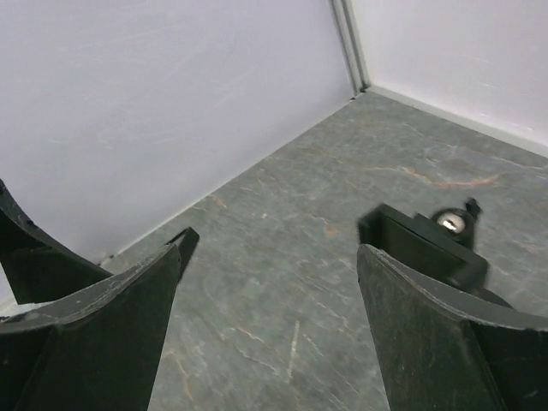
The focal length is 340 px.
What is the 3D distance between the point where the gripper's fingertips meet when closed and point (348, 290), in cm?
27.5

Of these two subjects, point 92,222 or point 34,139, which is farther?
point 92,222

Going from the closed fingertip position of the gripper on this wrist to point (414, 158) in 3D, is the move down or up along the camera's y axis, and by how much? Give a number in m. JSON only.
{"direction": "up", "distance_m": 0.092}

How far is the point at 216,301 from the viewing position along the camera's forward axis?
466 millimetres

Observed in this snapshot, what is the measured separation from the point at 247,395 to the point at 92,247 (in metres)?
0.507

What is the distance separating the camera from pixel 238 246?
525mm

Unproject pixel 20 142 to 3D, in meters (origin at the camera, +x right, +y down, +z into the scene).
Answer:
(-0.424, -0.107, 0.556)

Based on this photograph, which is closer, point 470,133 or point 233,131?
point 470,133

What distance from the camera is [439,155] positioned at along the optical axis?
1.592 feet

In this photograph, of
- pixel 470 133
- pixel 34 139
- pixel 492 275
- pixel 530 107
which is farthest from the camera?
pixel 34 139

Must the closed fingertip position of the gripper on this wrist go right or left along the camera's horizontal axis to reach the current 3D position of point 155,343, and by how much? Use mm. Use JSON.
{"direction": "left", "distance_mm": 40}

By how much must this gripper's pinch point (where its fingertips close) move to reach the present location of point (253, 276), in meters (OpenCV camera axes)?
(-0.024, 0.077, 0.321)

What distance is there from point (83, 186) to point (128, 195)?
0.083m

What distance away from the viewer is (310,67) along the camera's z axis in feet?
2.278

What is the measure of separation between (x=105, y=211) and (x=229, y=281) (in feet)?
1.148

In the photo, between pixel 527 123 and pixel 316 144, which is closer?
pixel 527 123

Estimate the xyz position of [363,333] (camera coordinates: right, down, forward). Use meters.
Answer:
(0.097, 0.135, 0.355)

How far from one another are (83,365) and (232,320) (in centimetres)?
37.7

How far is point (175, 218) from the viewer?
650 millimetres

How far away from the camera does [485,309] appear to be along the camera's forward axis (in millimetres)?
77

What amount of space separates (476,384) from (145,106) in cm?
64.3

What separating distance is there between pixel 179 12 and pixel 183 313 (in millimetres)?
484

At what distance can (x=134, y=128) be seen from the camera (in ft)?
2.026

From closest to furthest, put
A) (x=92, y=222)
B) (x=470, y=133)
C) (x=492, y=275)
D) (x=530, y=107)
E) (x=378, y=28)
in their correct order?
(x=492, y=275) → (x=530, y=107) → (x=470, y=133) → (x=378, y=28) → (x=92, y=222)

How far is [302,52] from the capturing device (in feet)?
2.204

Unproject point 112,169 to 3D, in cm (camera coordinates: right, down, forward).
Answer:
(-30.6, -7.1, 63.9)

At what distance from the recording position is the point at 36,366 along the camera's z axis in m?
0.060
